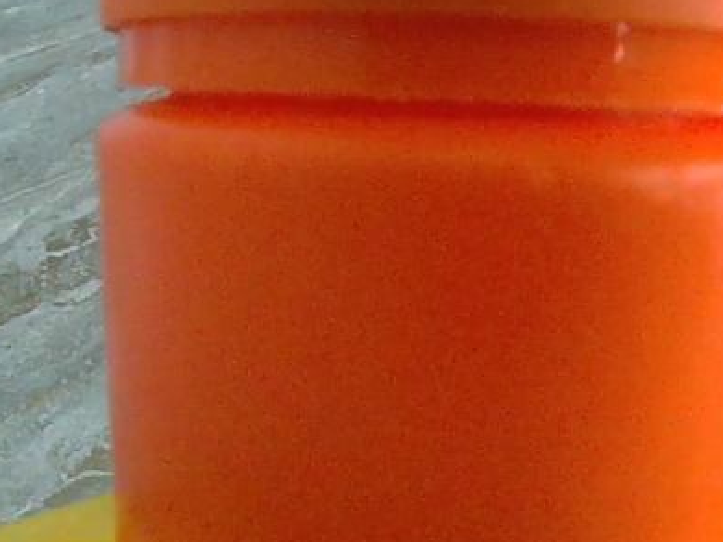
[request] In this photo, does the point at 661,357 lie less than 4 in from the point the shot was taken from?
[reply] yes
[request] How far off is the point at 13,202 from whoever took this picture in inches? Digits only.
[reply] 14.3
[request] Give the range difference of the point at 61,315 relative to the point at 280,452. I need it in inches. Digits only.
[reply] 11.0
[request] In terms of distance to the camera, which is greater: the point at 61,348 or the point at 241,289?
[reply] point at 61,348
